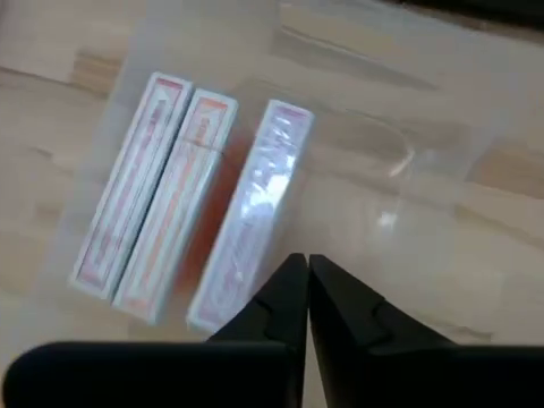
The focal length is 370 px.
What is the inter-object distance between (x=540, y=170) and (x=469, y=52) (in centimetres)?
7.8

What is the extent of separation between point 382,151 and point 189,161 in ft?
0.38

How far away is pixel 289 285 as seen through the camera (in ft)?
0.27

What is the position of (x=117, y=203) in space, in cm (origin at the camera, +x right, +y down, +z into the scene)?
(-6.0, 0.0, 14.4)

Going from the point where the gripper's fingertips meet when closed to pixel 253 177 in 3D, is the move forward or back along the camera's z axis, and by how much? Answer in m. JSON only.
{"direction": "forward", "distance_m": 0.032}

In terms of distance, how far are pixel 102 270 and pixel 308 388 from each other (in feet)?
0.41

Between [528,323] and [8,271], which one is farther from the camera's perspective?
[8,271]

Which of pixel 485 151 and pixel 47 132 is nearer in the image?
pixel 485 151

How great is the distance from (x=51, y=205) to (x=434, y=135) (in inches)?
8.99

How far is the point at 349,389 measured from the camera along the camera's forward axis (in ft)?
0.22

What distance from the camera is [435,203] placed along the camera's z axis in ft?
0.67

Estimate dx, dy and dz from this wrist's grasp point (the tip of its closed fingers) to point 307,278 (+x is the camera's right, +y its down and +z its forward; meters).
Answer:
(-0.003, -0.002, -0.021)

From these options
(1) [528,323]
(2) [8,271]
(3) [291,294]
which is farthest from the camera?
(2) [8,271]

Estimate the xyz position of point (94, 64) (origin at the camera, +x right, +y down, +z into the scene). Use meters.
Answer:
(-0.110, -0.087, 0.229)

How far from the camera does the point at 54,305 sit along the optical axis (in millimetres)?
214

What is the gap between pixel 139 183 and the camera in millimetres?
144

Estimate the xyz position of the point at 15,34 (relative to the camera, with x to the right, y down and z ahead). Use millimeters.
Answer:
(-163, -108, 235)

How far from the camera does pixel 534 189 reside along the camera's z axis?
0.20 m

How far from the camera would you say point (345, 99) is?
0.21 m

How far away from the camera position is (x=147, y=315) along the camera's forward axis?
0.449 feet

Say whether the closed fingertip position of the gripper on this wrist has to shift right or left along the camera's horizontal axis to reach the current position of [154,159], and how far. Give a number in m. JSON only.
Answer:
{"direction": "left", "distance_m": 0.057}

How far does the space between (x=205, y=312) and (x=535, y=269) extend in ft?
0.58

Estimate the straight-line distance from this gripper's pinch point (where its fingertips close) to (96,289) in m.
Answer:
0.09

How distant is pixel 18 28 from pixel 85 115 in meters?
0.07

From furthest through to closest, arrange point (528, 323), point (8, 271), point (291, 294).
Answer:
point (8, 271)
point (528, 323)
point (291, 294)

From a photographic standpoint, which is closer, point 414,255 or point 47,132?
point 414,255

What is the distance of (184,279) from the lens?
20.9 cm
